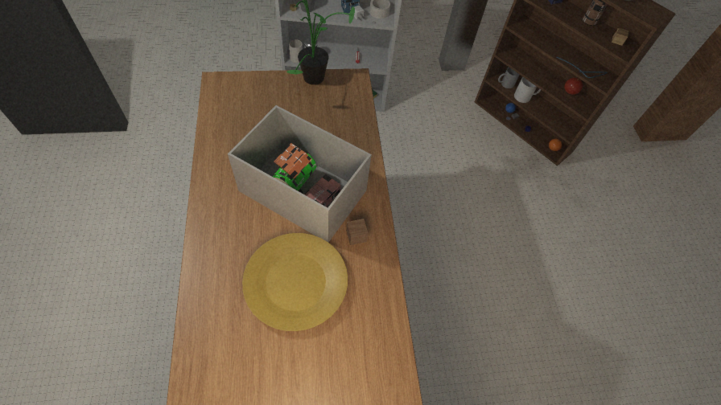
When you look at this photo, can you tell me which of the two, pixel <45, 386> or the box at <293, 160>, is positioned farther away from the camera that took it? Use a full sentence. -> Of pixel <45, 386> and the box at <293, 160>, the more distant from the viewpoint is pixel <45, 386>.
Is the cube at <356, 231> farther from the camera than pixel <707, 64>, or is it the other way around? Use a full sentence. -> In this photo, of the cube at <356, 231> and pixel <707, 64>, the more distant one is pixel <707, 64>.
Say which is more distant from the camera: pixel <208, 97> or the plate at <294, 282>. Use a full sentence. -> Ranking pixel <208, 97> and the plate at <294, 282> by depth, the farther comes out as pixel <208, 97>.
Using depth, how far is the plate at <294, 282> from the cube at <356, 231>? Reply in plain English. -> Straight-line distance, the plate at <294, 282> to the cube at <356, 231>: 0.20 m.
